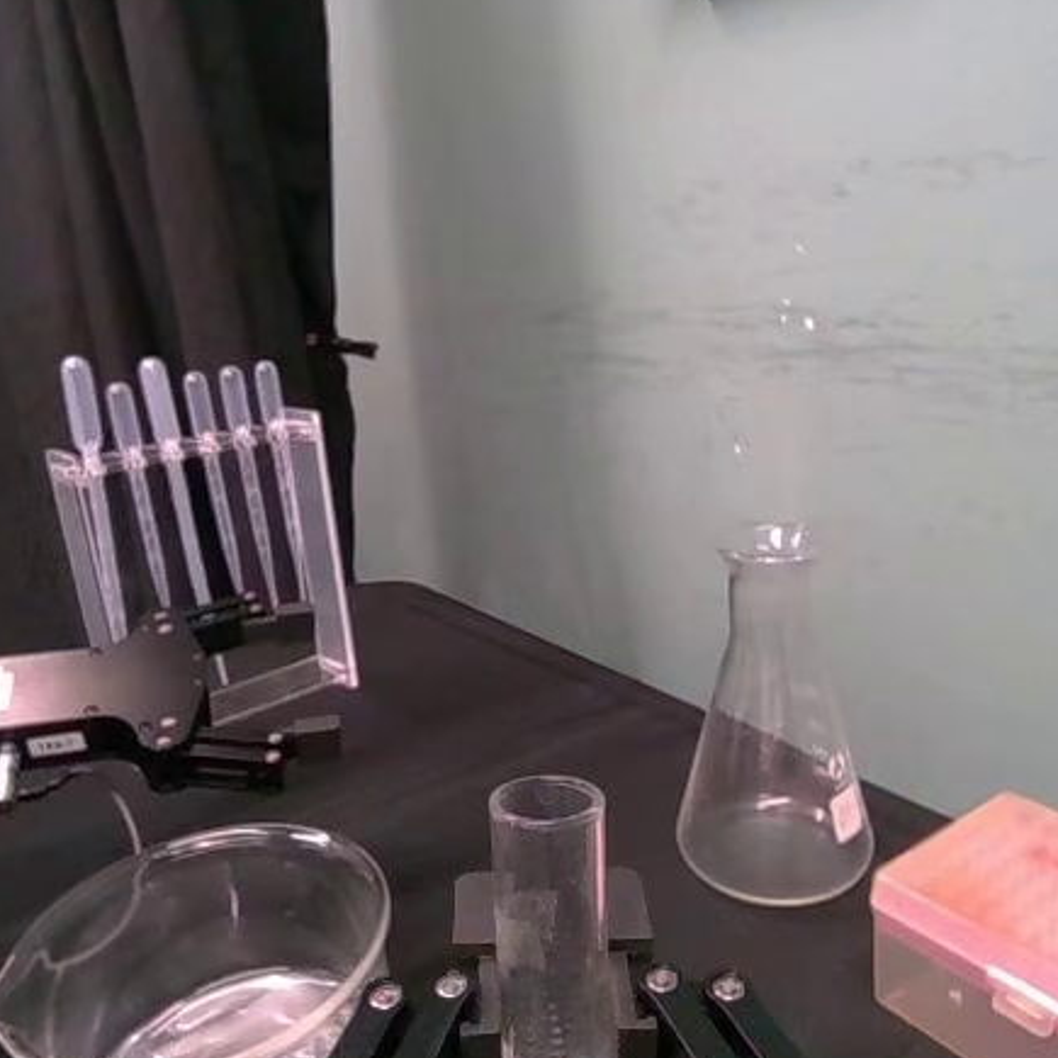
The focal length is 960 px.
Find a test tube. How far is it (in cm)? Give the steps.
Location: (565, 1000)
Opposite edges: (498, 938), (607, 933)
Size in the image = √((607 - 498)² + (938 - 933)²) = 109 px
Actual size ≈ 1.7 cm
Depth = focal length × actual size / size in the image = 960 × 1.7 / 109 = 15.0 cm
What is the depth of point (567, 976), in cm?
14.6
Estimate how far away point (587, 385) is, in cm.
102.8
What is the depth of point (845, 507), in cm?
78.3
